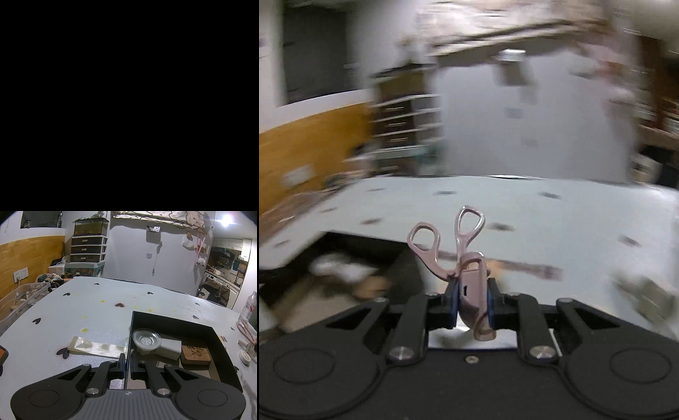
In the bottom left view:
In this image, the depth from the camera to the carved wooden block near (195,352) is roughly 9.0 in.
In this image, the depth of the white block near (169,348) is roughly 8.7 in.
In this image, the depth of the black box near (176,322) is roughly 9.4 in.
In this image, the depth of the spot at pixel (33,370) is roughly 6.3 in.
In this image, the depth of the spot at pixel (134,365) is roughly 3.9 in.
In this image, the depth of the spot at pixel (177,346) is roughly 8.9 in.
